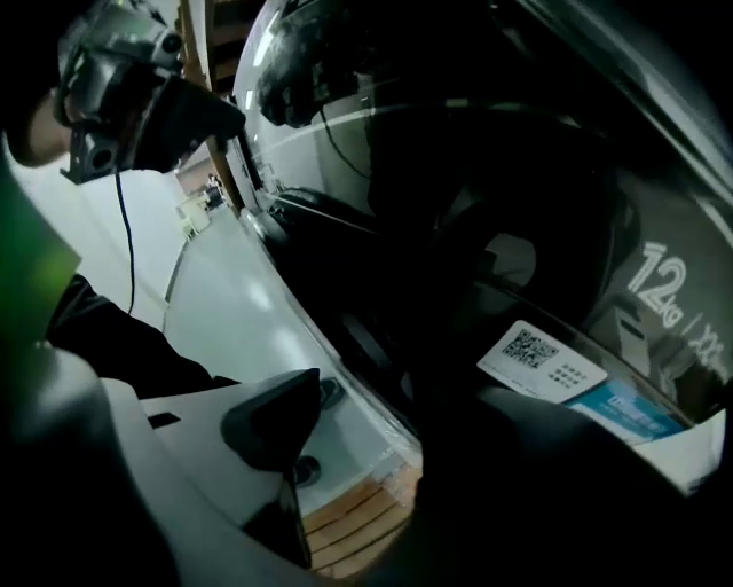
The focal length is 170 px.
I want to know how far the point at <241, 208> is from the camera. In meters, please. 1.250 meters
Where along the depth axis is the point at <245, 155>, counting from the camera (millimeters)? 484 millimeters
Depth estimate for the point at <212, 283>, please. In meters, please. 1.305 meters
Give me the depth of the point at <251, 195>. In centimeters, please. 64.6 centimeters
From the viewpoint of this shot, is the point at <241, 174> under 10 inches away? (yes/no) no
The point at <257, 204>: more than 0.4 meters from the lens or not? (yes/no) yes
